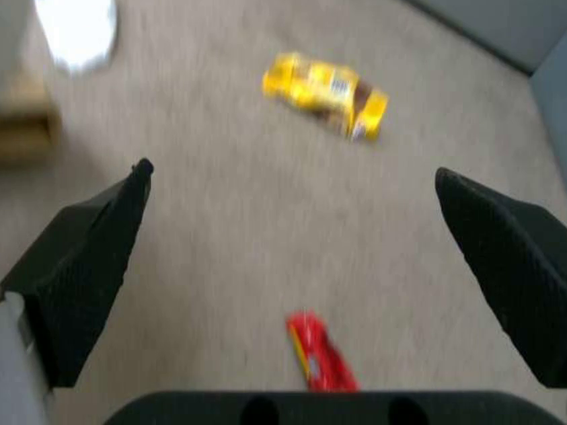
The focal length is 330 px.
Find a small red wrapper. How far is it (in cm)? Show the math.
Position in the image: (319, 360)
Endpoints: (301, 364), (335, 347)
Apparent size = sqrt((335 - 301)^2 + (364 - 347)^2) = 38 px
Real size ≈ 3.2 cm
Depth = focal length * real size / apparent size = 330 * 3.2 / 38 = 27.8 cm
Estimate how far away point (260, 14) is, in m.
0.574
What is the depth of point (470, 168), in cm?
50.9
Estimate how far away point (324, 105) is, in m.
0.462
